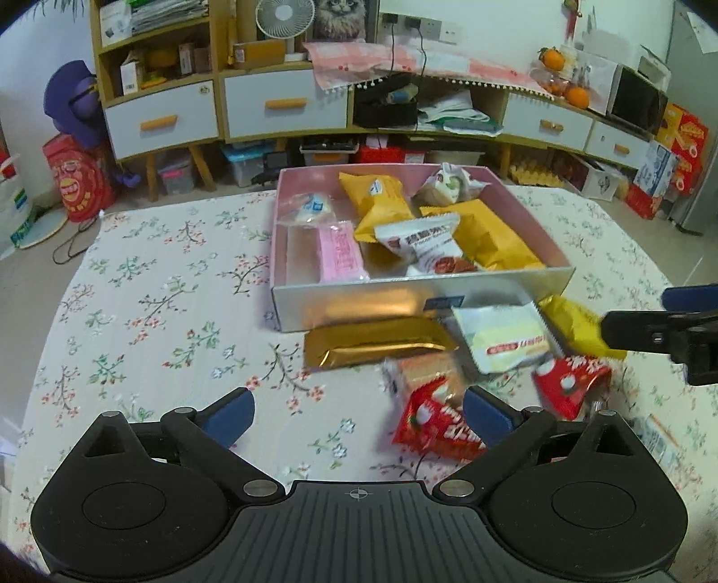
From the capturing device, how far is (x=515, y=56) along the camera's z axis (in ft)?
3.25

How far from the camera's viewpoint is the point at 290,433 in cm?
19.7

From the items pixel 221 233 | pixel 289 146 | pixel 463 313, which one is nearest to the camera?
pixel 463 313

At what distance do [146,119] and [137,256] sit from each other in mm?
765

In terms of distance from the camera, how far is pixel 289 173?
0.34 metres

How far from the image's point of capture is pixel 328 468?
0.18 metres

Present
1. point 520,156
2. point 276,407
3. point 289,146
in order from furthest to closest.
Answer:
point 520,156 > point 289,146 > point 276,407

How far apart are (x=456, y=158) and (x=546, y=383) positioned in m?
1.09

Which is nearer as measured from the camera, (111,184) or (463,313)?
(463,313)

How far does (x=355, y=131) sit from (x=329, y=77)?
200mm

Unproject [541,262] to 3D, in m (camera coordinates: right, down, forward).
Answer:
(0.176, -0.046, 0.289)

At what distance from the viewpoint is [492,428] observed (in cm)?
10.8

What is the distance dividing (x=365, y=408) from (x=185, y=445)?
0.15 m

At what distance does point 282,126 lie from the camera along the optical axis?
0.88 m

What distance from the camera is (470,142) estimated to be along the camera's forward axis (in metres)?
1.04

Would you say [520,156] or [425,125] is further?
[520,156]

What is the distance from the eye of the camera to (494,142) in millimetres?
1052

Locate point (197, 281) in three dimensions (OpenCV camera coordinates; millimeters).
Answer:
(-149, -26, 282)

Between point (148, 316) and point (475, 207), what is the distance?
0.32 metres

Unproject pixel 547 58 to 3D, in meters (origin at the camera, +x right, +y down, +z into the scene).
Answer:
(0.772, -1.035, 0.927)

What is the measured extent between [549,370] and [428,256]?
0.418 ft

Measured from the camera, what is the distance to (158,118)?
73.5cm
